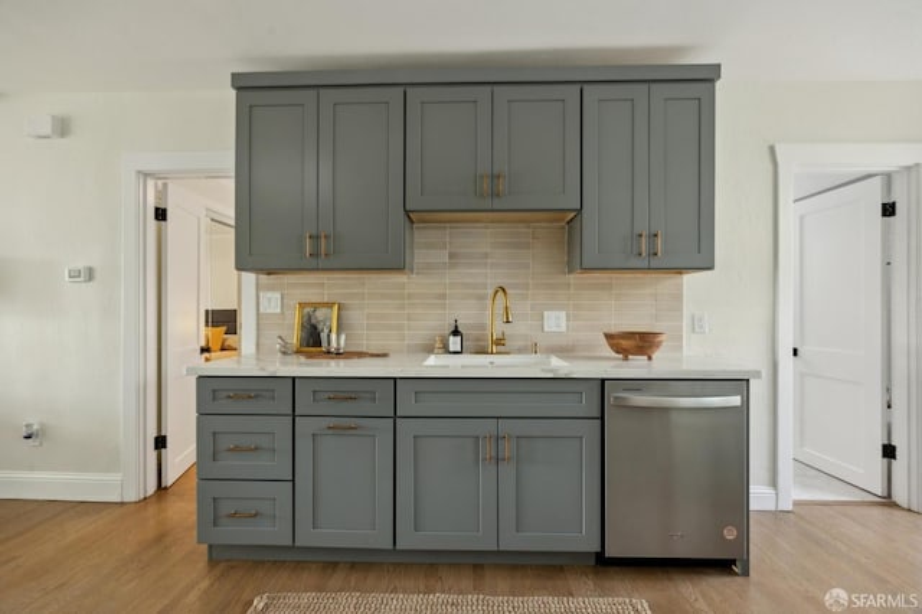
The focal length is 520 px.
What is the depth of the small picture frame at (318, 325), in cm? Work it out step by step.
Opposite edges: (317, 301), (317, 351)
Real size ≈ 29.5 cm
Apparent size = 351 − 301 = 50 px
Depth = focal length × real size ÷ apparent size = 520 × 29.5 ÷ 50 = 306.8 cm
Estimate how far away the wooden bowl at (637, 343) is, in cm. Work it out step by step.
Opposite edges: (604, 338), (664, 340)
Real size ≈ 30.5 cm
Apparent size = √((664 − 604)² + (340 − 338)²) = 60 px
Depth = focal length × real size ÷ apparent size = 520 × 30.5 ÷ 60 = 264.3 cm
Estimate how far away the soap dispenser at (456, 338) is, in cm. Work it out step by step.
Opposite edges: (455, 318), (455, 354)
Real size ≈ 20.3 cm
Apparent size = 354 − 318 = 36 px
Depth = focal length × real size ÷ apparent size = 520 × 20.3 ÷ 36 = 293.2 cm
